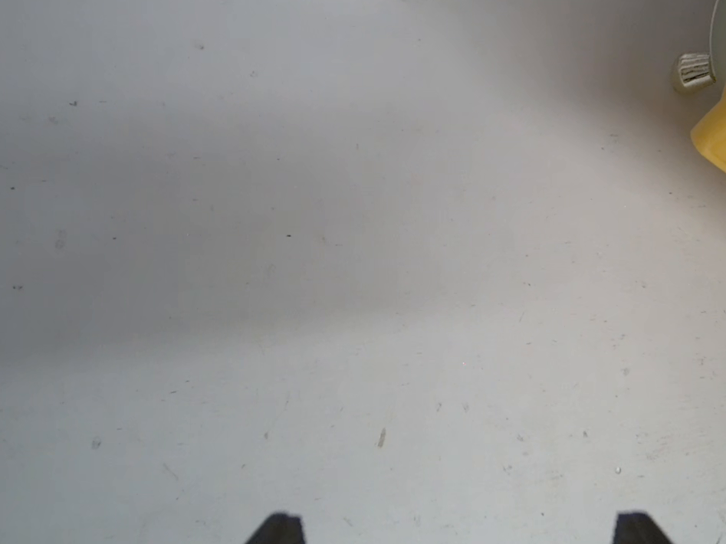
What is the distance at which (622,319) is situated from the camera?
0.27 meters

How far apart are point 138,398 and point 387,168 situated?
0.15m

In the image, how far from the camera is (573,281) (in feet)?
0.91

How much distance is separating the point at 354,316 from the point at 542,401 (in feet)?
0.35

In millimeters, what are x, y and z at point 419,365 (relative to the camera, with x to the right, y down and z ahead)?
(30, 43, 259)

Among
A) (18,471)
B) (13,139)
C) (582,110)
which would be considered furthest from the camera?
(582,110)

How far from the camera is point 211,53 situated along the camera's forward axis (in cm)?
28.4

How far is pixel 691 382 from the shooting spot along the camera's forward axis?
0.885 feet

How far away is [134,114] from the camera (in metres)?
0.27

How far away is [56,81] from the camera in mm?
273

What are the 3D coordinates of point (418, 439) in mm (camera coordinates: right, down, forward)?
(29, 75, 251)

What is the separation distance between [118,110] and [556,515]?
28.2 centimetres

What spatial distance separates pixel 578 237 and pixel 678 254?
0.07m

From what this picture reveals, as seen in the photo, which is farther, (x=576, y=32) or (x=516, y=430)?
(x=576, y=32)

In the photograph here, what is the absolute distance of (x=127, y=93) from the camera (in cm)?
27.4

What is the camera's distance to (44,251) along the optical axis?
255 mm

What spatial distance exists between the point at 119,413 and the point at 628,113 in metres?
0.31

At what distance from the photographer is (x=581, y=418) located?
260mm

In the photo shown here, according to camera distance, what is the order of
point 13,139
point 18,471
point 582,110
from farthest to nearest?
point 582,110 → point 13,139 → point 18,471

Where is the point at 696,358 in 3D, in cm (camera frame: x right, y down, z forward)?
(19.5, 4.8, 27.3)

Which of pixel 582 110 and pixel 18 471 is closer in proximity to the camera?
pixel 18 471

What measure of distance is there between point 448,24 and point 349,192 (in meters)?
0.12
